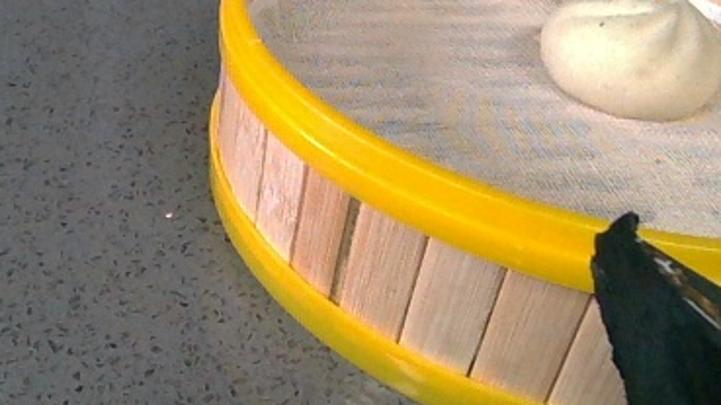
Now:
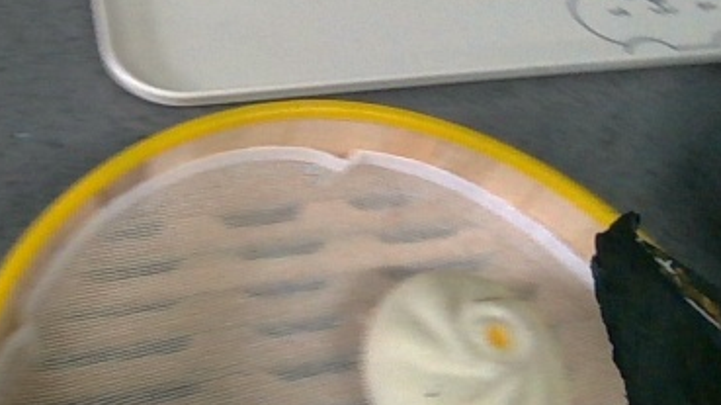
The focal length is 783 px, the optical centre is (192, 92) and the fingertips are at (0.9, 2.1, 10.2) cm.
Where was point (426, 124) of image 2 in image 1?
out of view
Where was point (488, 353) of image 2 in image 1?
out of view
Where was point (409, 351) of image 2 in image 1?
[578, 9]
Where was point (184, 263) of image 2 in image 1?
[386, 11]
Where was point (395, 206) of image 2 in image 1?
out of view
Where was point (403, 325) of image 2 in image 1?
[573, 6]
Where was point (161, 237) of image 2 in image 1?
out of view
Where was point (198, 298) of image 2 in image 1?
[399, 26]
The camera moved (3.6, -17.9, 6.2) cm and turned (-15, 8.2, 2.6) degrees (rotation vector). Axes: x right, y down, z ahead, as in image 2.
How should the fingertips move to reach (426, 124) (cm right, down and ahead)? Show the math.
Match in image 1: out of view, so can't triangulate
Estimated depth ≈ 26.3 cm
Right of the camera = (x - centre x) * depth / focal length = (426 - 192) * 26.3 / 783 = 7.9 cm
Down from the camera = (y - centre y) * depth / focal length = (124 - 92) * 26.3 / 783 = 1.1 cm
Offset = (right, down, depth) - fingertips = (7.9, 1.1, 26.3) - (0.9, 2.1, 10.2) = (7.0, -1.0, 16.1) cm
Between the fingers? no
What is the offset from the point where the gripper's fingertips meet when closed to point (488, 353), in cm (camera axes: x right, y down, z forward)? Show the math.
Match in image 1: out of view, so can't triangulate
Estimated depth ≈ 21.2 cm
Right of the camera = (x - centre x) * depth / focal length = (488 - 192) * 21.2 / 783 = 8.0 cm
Down from the camera = (y - centre y) * depth / focal length = (353 - 92) * 21.2 / 783 = 7.1 cm
Offset = (right, down, depth) - fingertips = (8.0, 7.1, 21.2) - (0.9, 2.1, 10.2) = (7.1, 5.0, 11.0) cm
Between the fingers? no
